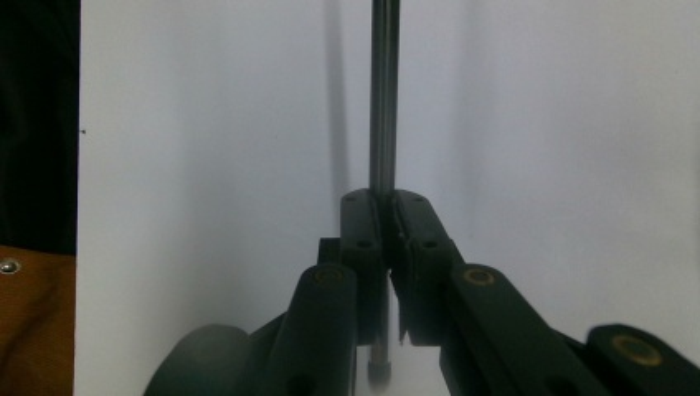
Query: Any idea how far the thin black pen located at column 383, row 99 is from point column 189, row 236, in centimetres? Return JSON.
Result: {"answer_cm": 11.8}
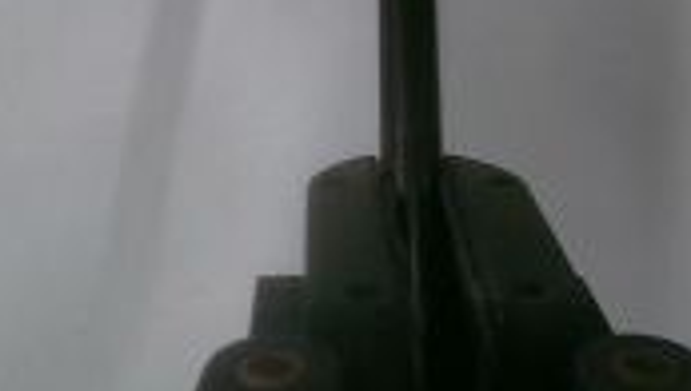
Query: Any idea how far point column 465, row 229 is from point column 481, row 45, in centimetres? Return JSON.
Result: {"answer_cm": 8.1}
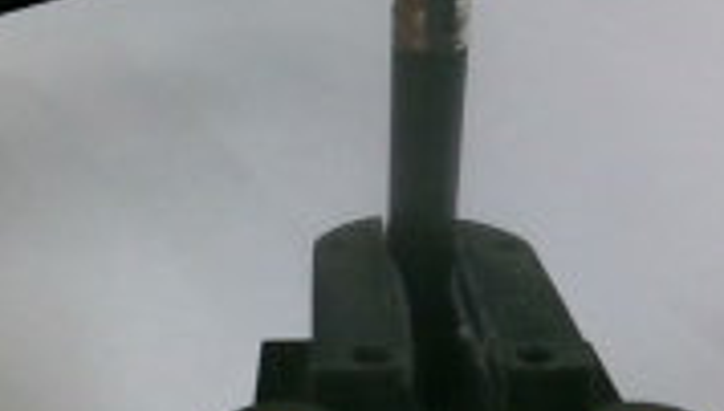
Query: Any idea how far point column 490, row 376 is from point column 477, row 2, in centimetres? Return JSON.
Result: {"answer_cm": 39.1}
